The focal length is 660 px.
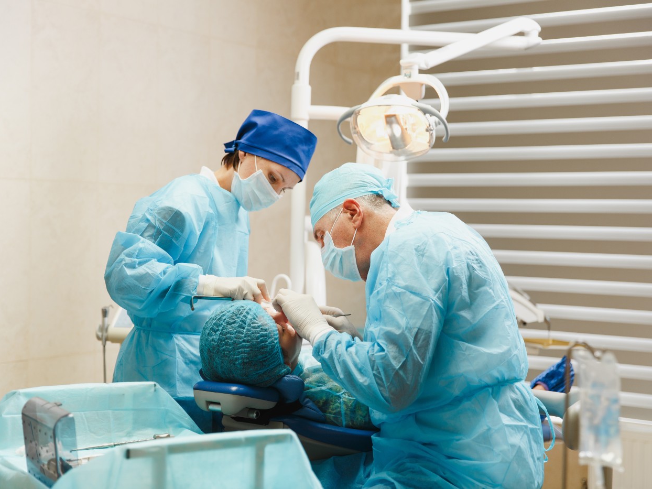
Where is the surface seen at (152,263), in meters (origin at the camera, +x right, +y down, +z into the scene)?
(-0.53, 0.06, 2.02)

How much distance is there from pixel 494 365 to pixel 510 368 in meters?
0.06

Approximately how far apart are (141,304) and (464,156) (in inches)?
87.8

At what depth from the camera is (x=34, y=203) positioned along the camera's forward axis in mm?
2930

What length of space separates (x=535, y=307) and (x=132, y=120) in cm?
219

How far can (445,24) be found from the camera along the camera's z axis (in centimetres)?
384

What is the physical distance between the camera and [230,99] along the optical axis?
386 cm

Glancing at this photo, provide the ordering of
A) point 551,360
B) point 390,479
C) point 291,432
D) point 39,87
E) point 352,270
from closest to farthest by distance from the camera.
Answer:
point 291,432 < point 390,479 < point 352,270 < point 39,87 < point 551,360

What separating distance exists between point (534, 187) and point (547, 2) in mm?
1068

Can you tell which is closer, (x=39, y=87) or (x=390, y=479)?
(x=390, y=479)

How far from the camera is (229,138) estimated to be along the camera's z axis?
3881mm

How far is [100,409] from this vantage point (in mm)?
1649

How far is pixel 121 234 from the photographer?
2.05m

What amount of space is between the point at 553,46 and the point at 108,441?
2951 millimetres

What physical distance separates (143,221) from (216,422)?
0.67 m

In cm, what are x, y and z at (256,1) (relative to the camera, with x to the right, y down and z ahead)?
(-43, -148, 401)

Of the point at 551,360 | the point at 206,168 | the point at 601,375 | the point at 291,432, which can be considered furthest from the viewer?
the point at 551,360

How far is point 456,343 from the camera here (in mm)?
1562

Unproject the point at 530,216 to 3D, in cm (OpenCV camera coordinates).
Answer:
(120, -17, 385)

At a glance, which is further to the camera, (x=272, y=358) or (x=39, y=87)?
(x=39, y=87)

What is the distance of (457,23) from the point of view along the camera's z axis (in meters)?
3.77

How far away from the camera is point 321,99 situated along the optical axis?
4.41 meters

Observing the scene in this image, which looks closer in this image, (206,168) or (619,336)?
(206,168)
